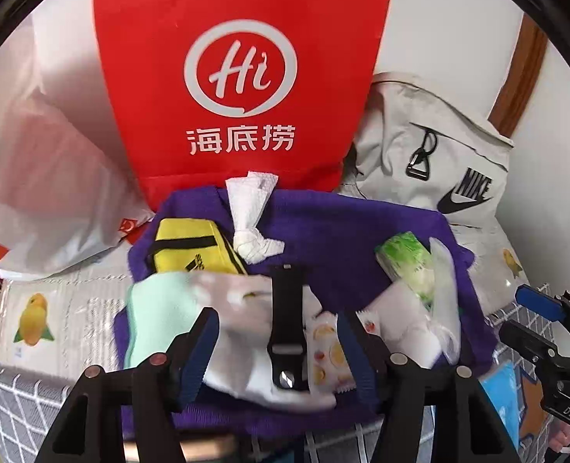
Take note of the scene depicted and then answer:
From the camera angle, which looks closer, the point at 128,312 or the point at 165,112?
the point at 128,312

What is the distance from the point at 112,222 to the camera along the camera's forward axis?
0.20m

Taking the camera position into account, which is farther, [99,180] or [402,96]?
[402,96]

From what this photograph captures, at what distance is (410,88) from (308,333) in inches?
10.82

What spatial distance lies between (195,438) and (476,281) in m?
0.37

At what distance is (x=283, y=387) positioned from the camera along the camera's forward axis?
14.0 centimetres

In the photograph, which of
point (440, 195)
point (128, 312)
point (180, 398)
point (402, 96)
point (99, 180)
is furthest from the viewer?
point (440, 195)

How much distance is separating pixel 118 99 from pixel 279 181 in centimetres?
17.9

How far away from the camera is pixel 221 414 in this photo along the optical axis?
0.358 feet

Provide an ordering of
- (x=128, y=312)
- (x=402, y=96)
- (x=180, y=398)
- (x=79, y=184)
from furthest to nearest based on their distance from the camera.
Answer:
(x=402, y=96), (x=79, y=184), (x=128, y=312), (x=180, y=398)

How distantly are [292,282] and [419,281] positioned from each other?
129 mm

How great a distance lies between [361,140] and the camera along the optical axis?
0.845 feet

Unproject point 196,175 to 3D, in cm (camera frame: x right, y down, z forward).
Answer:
(-8.8, -5.7, 22.3)

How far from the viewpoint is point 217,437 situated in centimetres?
9.0

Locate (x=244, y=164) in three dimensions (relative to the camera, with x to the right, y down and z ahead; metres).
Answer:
(-0.039, -0.065, 0.223)

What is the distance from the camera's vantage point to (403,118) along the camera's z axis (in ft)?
0.76

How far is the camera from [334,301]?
20.9 cm

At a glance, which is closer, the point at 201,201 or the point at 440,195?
the point at 201,201

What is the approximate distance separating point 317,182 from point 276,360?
0.19m

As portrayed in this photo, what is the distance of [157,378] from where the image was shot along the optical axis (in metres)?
0.06

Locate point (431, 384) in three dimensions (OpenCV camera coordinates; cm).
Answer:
(5.1, 5.1, 5.8)

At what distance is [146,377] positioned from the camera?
5.8cm

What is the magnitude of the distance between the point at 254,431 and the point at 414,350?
138 mm
